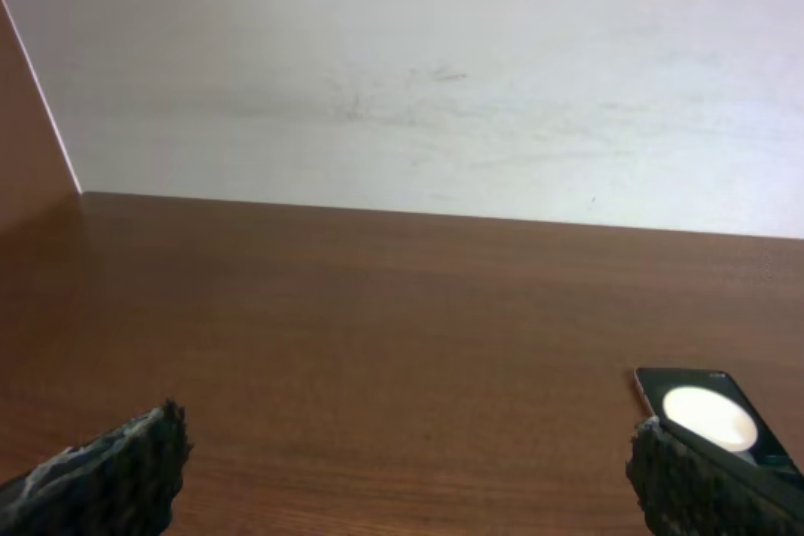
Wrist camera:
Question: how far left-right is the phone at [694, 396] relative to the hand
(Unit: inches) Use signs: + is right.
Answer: 7.7

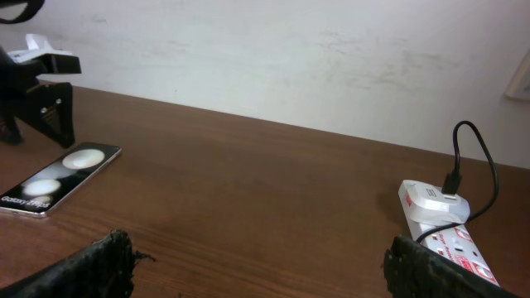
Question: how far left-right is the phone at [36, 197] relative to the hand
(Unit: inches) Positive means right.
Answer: -11.3

